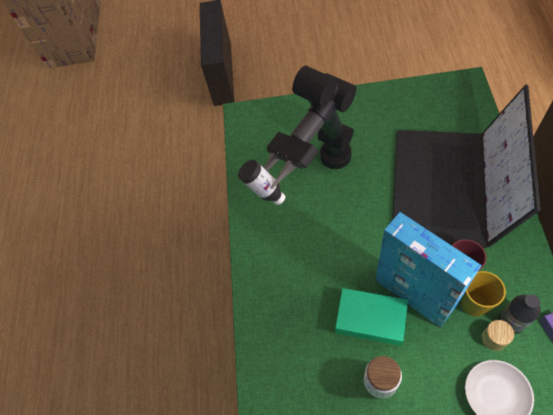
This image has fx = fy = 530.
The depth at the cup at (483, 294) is 1.28 m.
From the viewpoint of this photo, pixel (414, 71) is 2.63 m away.
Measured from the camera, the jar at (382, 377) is 1.13 m away.
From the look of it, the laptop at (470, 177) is 1.44 m from the camera.
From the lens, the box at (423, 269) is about 1.10 m away.
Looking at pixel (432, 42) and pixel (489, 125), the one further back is pixel (432, 42).
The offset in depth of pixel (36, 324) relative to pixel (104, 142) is -0.43 m.
